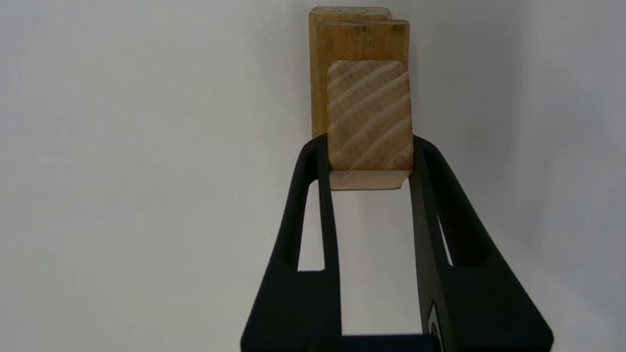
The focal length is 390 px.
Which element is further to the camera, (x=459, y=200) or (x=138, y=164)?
(x=138, y=164)

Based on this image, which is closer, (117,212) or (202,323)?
(117,212)

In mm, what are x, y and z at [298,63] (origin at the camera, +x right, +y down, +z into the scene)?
(-6, -50, 172)

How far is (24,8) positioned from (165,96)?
0.068 meters

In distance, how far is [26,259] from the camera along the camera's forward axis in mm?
253

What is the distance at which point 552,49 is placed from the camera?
0.153m

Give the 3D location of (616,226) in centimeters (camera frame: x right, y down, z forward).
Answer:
(15.5, 2.6, 18.7)

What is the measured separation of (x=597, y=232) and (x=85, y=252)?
0.944ft

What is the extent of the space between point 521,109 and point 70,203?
0.239 meters

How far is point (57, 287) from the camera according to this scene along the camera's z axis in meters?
0.262

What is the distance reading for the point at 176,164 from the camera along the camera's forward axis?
20.5 centimetres

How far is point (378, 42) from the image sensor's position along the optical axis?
113 millimetres

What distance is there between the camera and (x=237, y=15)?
16.6 centimetres

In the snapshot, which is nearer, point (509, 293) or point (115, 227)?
point (509, 293)

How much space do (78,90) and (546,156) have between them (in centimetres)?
22.4

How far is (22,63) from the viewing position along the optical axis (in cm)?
19.1

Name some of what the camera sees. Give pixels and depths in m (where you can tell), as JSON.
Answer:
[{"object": "triangular block", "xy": [370, 115], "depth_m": 0.110}, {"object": "darker rectangular slab", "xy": [362, 39], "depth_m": 0.113}, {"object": "arched block", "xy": [316, 63]}]

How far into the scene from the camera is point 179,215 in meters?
0.221
